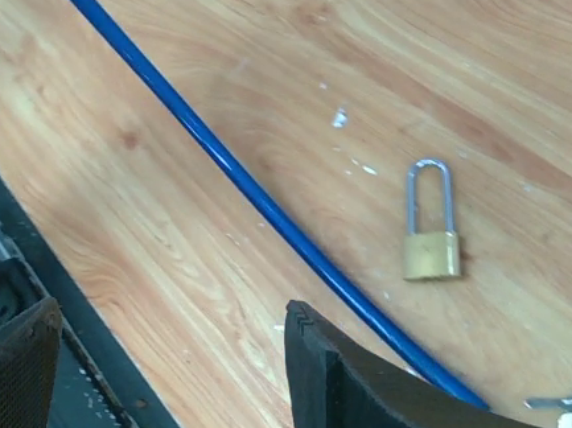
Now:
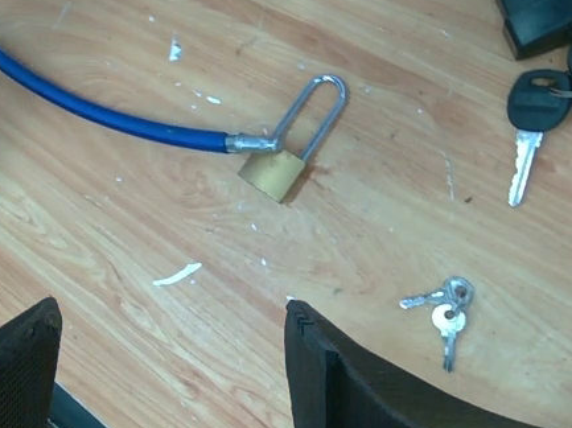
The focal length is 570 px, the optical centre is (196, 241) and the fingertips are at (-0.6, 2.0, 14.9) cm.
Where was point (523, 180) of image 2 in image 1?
out of view
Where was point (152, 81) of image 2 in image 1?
[312, 141]
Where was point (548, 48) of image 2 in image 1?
out of view
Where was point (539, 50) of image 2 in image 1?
out of view
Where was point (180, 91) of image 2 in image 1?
[337, 156]
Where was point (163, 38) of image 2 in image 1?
[330, 105]
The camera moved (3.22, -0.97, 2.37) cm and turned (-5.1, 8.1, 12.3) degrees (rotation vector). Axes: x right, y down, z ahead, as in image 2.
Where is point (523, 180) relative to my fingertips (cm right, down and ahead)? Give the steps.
Match in image 1: out of view, so can't triangulate
Depth by eye ≈ 27.0 cm
Right of the camera = (x − centre x) × depth ÷ focal length = (523 − 196) × 27.0 ÷ 570 = 15.5 cm
Down from the camera = (y − centre y) × depth ÷ focal length = (180 − 241) × 27.0 ÷ 570 = -2.9 cm
Offset = (right, down, depth) − fingertips = (15.5, -2.9, 27.0) − (-0.6, 2.0, 14.9) = (16.1, -4.9, 12.1) cm
Between the fingers? no
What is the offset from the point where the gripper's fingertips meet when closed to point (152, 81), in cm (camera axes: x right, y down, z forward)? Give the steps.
Match in image 1: (312, 141)
Lens distortion: small
With the camera's turn undone = (312, 141) rotated by (5.1, -8.1, -12.3) degrees = (203, 76)
Shift in x = 203 − 152 = 51 px
Pixels from centre = 203 − 196 = 7 px
Depth = (focal length × move right − pixels from centre × move ahead) ÷ shift = (570 × 3.22 − 7 × 2.37) ÷ 51 = (1835.4 − 16.59) ÷ 51 = 1818.81 ÷ 51 = 35.7 cm
Right of the camera = (x − centre x) × depth ÷ focal length = (152 − 196) × 35.7 ÷ 570 = -2.8 cm
Down from the camera = (y − centre y) × depth ÷ focal length = (81 − 241) × 35.7 ÷ 570 = -10.0 cm
Offset = (right, down, depth) − fingertips = (-2.8, -10.0, 35.7) − (-0.6, 2.0, 14.9) = (-2.2, -12.0, 20.8) cm
Between the fingers? no
